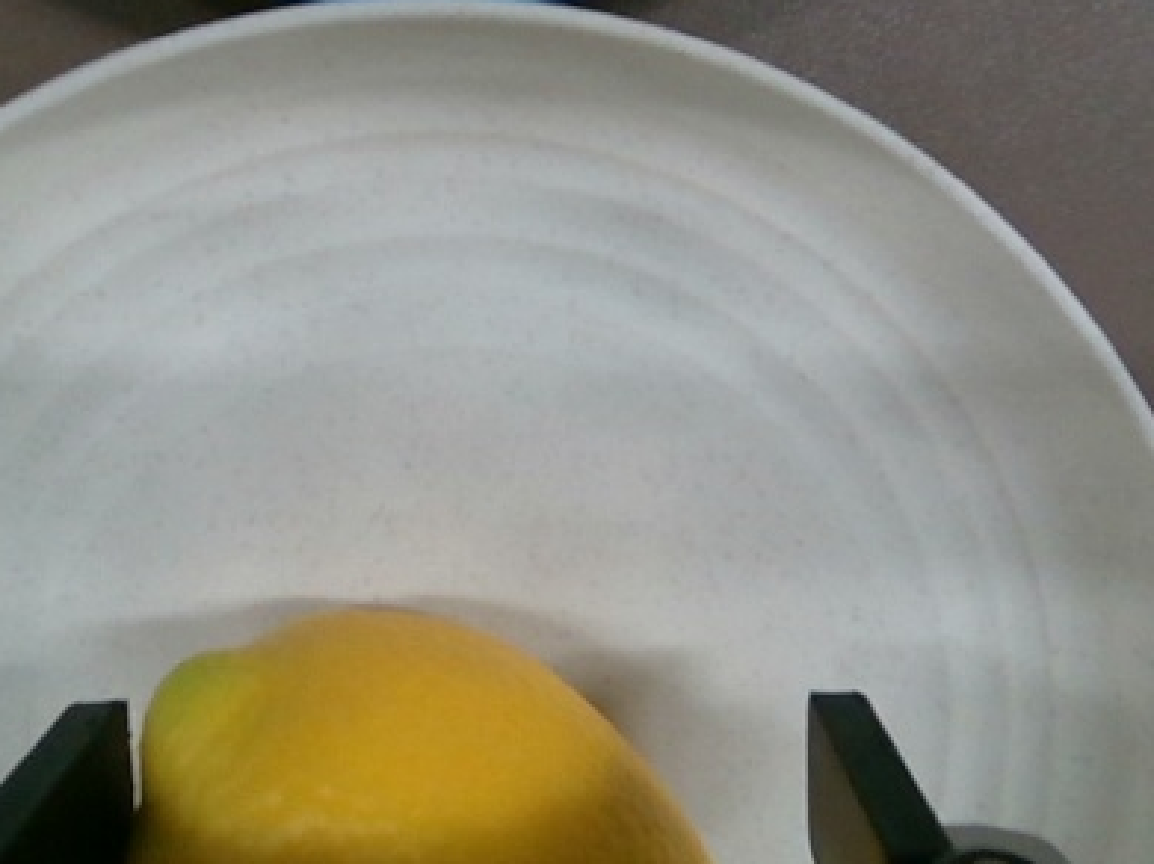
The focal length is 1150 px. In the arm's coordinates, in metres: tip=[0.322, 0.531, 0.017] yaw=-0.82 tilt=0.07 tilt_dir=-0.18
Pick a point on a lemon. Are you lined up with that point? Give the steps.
Lemon: at (424, 815)
Going straight down, the gripper lands at: (470, 717)
Error right in the picture: about -0.005 m
Error up in the picture: about 0.005 m, after correcting for the viewing angle (in raw pixels, the point is below the landing spot)
Picture right, in the arm's axes = (cos(yaw), sin(yaw)) = (cos(-0.82), sin(-0.82)) = (0.682, -0.731)
Picture up, in the arm's axes = (-sin(yaw), cos(yaw)) = (0.731, 0.682)
Move = error right * picture right + error up * picture up = -0.005 * (0.682, -0.731) + 0.005 * (0.731, 0.682) = (0.000, 0.007) m
Target = tip + move = (0.322, 0.531) + (0.000, 0.007) = (0.322, 0.538) m
Length of the move = sqrt(0.000^2 + 0.007^2) = 0.007 m
Lined up (within 0.02 m)? 0.007 < 0.02, so yes
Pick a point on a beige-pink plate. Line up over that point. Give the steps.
Beige-pink plate: at (477, 297)
Going straight down, the gripper lands at: (470, 717)
Error right in the picture: about 0.002 m
Error up in the picture: about 0.060 m
Picture right, in the arm's axes = (cos(yaw), sin(yaw)) = (cos(-0.82), sin(-0.82)) = (0.682, -0.731)
Picture up, in the arm's axes = (-sin(yaw), cos(yaw)) = (0.731, 0.682)
Move = error right * picture right + error up * picture up = 0.002 * (0.682, -0.731) + 0.060 * (0.731, 0.682) = (0.045, 0.039) m
Target = tip + move = (0.322, 0.531) + (0.045, 0.039) = (0.367, 0.570) m
Length of the move = sqrt(0.045^2 + 0.039^2) = 0.060 m
Lined up before the move (within 0.02 m)? 0.060 >= 0.02, so no
